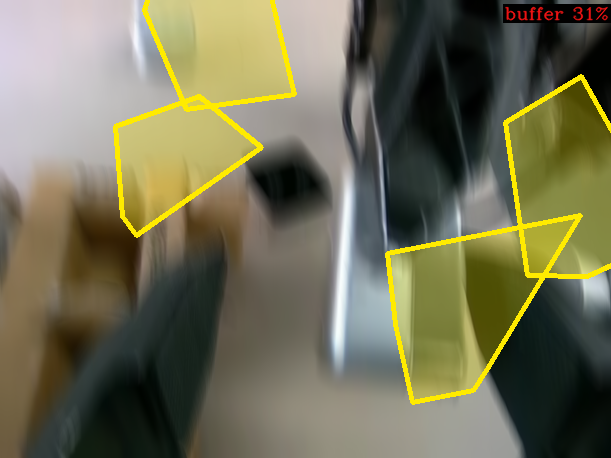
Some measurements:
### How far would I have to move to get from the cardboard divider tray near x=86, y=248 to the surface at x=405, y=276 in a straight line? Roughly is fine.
Approximately 145 millimetres.

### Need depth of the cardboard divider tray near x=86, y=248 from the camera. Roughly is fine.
Approximately 163 millimetres.

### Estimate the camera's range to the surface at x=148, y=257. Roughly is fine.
Approximately 145 millimetres.

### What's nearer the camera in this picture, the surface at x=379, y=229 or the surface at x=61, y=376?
The surface at x=379, y=229.

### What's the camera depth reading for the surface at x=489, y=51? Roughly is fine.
Approximately 63 millimetres.

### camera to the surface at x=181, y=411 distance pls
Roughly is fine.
Approximately 67 millimetres.

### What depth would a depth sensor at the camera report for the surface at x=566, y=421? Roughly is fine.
Approximately 61 millimetres.

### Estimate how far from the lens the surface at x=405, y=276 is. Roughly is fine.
Approximately 76 millimetres.

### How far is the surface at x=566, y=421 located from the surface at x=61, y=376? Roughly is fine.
Approximately 148 millimetres.

